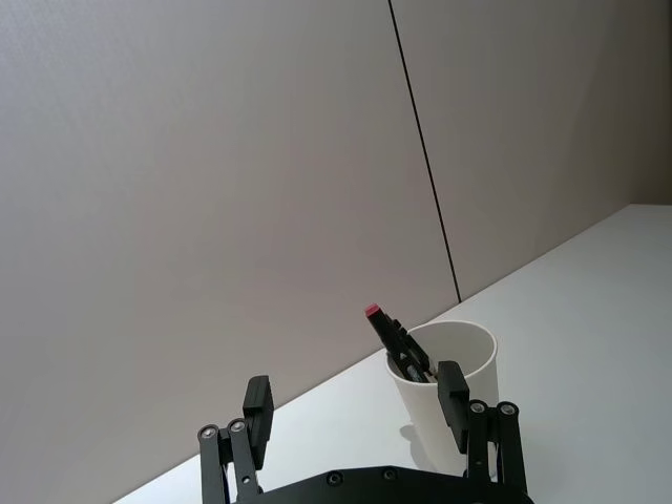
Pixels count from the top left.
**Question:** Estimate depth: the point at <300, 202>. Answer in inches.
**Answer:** The point at <300, 202> sits about 18.9 in away.

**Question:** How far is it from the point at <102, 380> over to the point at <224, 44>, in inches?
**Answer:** Around 14.1 in.

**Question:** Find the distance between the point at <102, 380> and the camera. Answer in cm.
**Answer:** I'd say 40.8 cm.

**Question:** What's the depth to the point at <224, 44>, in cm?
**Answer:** Depth: 41.8 cm.

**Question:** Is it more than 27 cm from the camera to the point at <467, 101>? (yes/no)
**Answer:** Yes

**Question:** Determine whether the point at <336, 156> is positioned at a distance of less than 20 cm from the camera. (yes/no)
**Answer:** No

